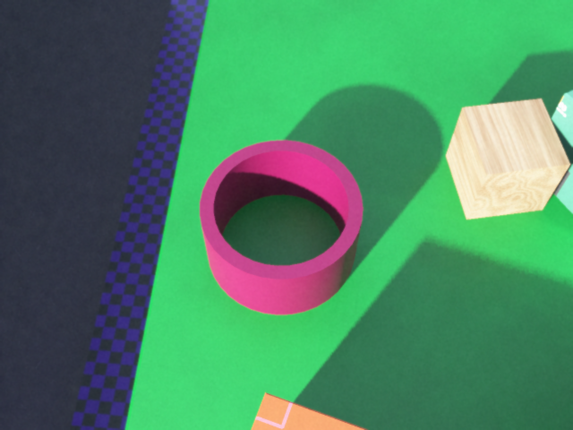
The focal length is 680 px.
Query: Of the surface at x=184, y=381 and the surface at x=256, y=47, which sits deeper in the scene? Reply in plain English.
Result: Checking the surface at x=184, y=381 against the surface at x=256, y=47, the farther from the camera turns out to be the surface at x=256, y=47.
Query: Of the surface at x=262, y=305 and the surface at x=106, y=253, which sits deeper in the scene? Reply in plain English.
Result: Checking the surface at x=262, y=305 against the surface at x=106, y=253, the farther from the camera turns out to be the surface at x=106, y=253.
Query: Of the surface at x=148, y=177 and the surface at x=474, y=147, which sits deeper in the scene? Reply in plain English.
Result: Checking the surface at x=148, y=177 against the surface at x=474, y=147, the farther from the camera turns out to be the surface at x=148, y=177.
